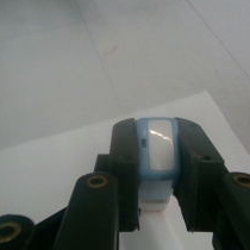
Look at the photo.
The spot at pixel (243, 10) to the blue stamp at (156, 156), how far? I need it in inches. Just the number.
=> 7.5
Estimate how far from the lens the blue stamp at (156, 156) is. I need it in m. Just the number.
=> 0.088
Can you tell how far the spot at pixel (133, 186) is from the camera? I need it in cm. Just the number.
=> 7.6
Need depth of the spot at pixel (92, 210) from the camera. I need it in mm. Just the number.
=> 60
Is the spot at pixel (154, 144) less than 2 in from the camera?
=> No.
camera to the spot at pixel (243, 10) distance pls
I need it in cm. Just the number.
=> 21.7
